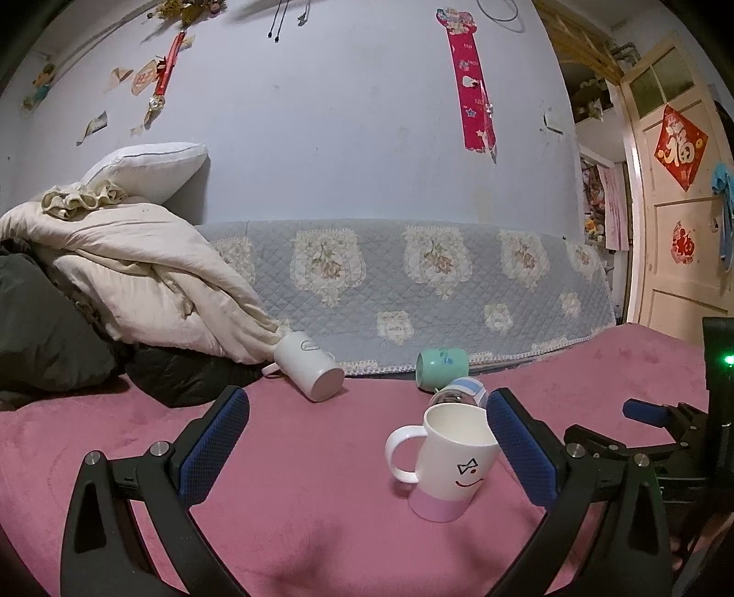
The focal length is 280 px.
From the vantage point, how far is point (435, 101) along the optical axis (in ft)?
2.435

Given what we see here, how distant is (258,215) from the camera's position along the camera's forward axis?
769mm

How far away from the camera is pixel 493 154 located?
0.785 m

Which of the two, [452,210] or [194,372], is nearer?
[194,372]

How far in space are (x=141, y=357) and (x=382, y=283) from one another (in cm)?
57.0

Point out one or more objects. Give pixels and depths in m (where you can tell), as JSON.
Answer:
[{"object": "blue band", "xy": [469, 385]}, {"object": "plain white mug", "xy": [310, 365], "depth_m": 0.445}, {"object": "door", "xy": [679, 207]}, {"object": "quilted floral cover", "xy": [413, 285], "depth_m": 0.719}, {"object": "green cup", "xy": [443, 363], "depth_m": 0.506}]

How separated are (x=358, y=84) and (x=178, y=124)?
0.649 m

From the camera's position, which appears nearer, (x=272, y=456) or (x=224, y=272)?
(x=272, y=456)

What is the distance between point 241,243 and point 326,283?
26.4cm

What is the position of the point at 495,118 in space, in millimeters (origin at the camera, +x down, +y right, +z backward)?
(-666, 461, -759)

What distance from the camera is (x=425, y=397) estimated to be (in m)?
0.499

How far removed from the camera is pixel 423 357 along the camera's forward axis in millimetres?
527

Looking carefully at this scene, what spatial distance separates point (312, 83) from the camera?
0.703 metres

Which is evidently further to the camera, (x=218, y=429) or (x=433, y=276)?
(x=433, y=276)

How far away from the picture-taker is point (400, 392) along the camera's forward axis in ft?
1.680

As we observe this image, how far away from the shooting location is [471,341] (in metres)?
0.688

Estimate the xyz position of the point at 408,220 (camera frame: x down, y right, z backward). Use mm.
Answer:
(-236, 118, -747)

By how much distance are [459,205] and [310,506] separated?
85.4 centimetres
